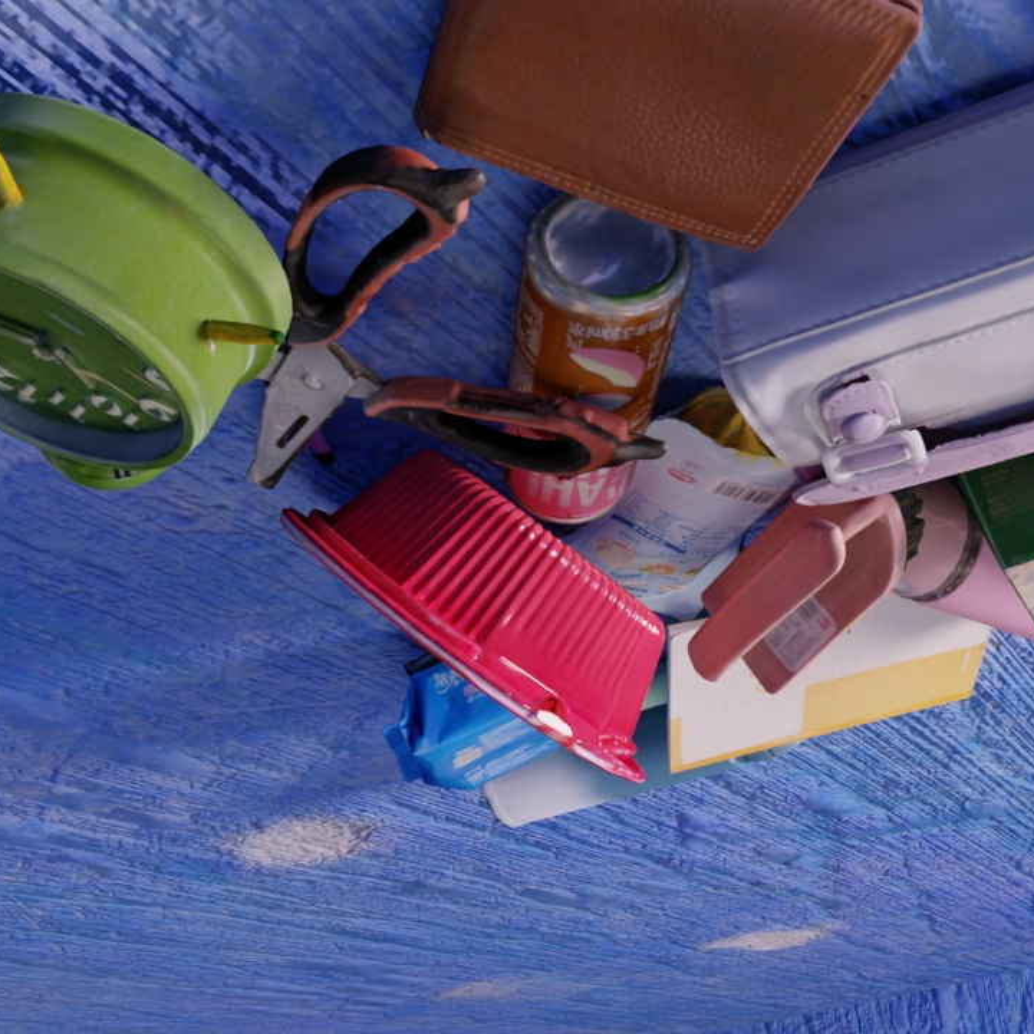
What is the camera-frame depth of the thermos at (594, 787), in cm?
88.9
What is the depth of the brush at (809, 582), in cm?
60.3
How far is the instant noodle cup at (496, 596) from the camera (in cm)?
57.1
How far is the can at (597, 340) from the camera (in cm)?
49.9
